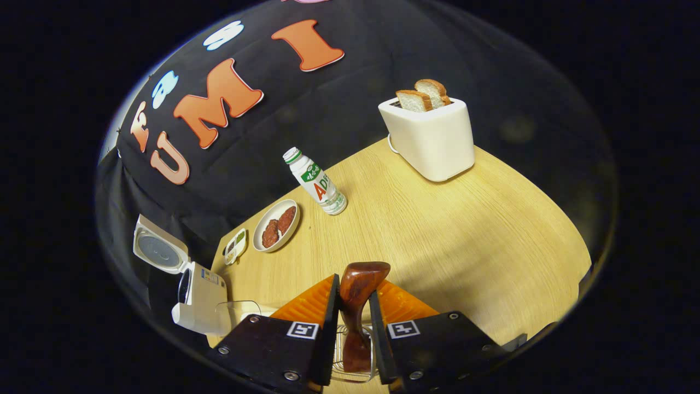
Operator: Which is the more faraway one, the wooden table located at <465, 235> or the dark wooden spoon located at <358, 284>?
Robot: The more distant is the wooden table.
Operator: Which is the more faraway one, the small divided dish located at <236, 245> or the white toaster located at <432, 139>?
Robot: The more distant is the small divided dish.
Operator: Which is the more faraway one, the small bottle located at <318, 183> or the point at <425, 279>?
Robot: The more distant is the small bottle located at <318, 183>.
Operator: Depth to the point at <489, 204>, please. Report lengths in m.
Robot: 0.232 m or so.
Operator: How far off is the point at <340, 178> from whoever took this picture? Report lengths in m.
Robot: 0.536 m or so.
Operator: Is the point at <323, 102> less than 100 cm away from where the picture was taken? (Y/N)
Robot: Y
